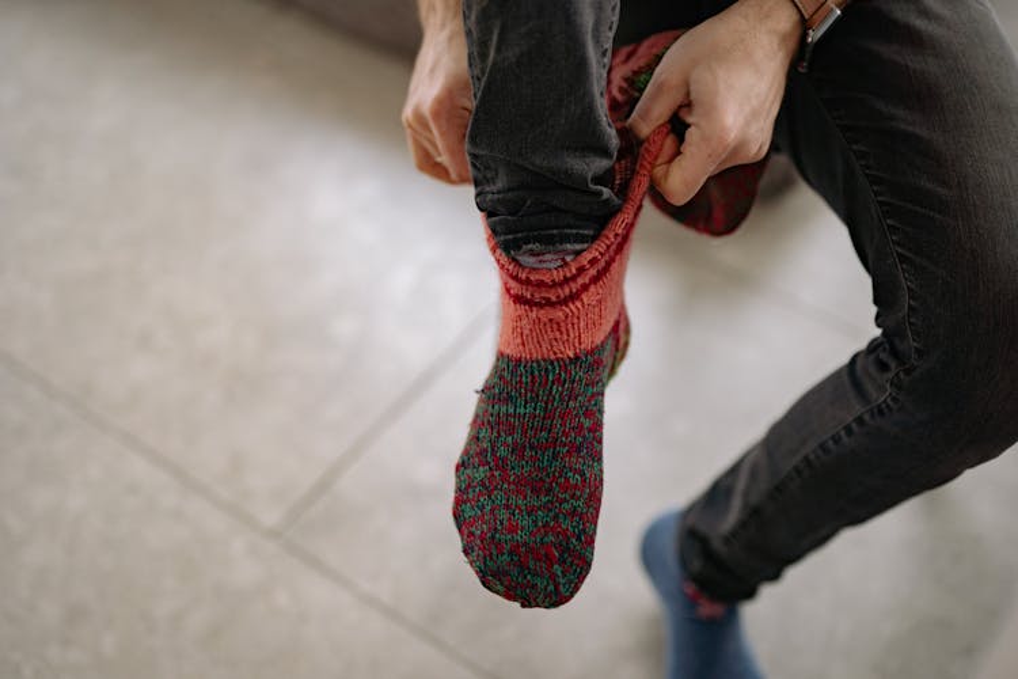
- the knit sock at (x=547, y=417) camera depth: 85.2cm
